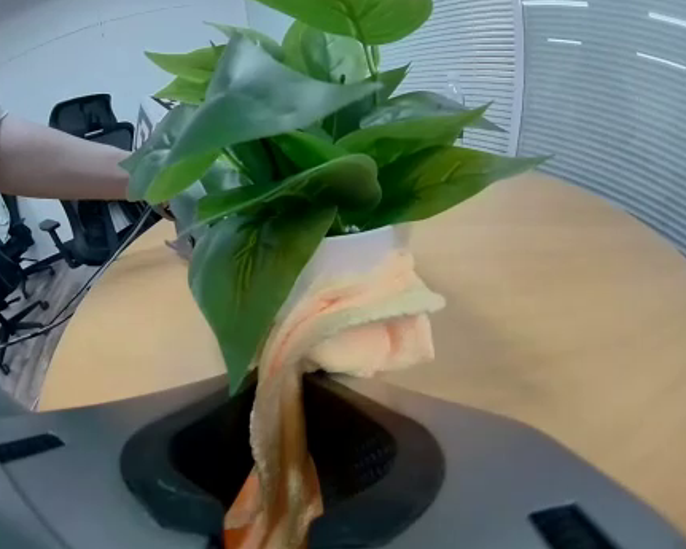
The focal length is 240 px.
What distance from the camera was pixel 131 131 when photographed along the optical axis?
79.4 cm

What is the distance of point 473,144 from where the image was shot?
30.78 inches

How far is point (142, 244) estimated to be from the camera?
0.284 metres

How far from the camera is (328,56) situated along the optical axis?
0.085m

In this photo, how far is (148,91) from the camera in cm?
137.3

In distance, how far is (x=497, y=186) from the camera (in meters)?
0.455

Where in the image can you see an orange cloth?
(354,319)

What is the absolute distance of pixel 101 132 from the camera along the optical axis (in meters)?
0.624

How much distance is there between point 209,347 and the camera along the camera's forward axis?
0.534ft

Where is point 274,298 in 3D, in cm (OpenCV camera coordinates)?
(-2.7, 1.0, 9.5)
